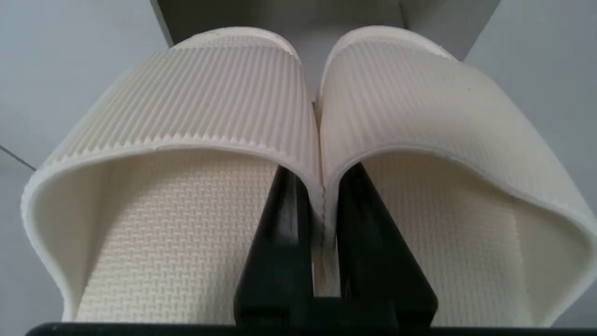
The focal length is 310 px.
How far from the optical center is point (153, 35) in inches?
9.17
